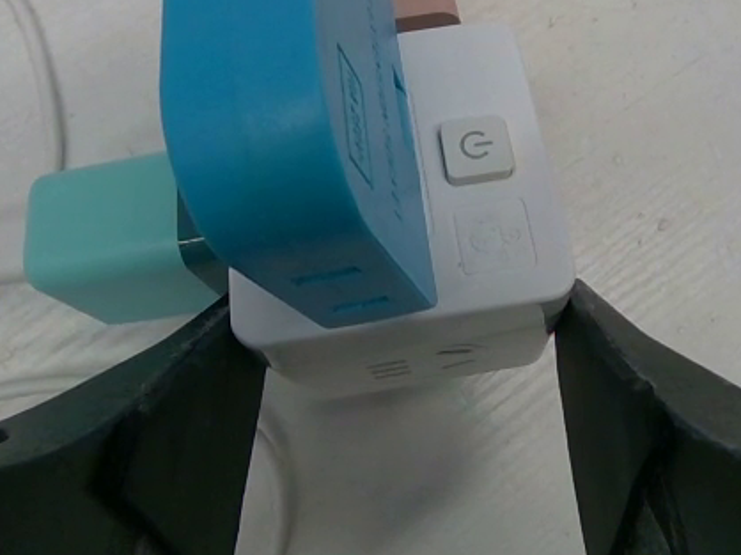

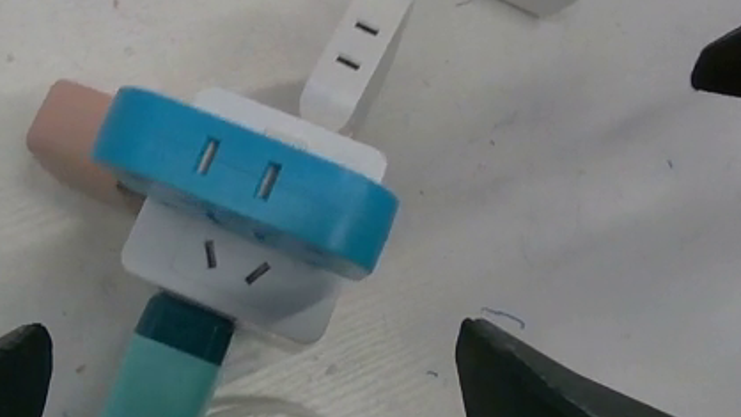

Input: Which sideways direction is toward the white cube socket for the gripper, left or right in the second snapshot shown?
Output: left
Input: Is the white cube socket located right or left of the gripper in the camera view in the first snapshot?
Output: right
